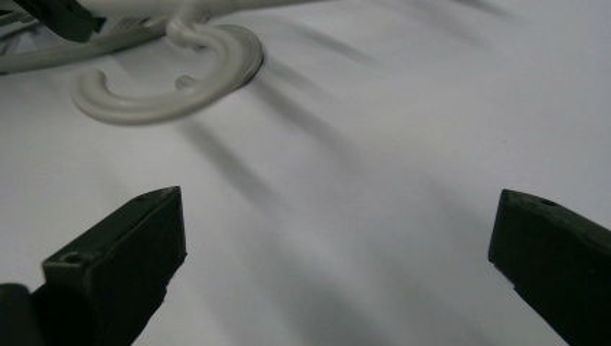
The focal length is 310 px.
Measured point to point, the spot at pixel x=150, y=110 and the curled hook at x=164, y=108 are 10mm apart.
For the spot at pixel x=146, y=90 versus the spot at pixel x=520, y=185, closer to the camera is the spot at pixel x=520, y=185.
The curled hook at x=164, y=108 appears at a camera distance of 198mm.
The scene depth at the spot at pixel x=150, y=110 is 199mm.
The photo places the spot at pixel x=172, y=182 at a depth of 168mm.
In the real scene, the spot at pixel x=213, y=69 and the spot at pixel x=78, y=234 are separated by 125mm, point to point.
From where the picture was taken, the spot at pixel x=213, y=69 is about 210mm away.
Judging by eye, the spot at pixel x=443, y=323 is 118mm from the camera.
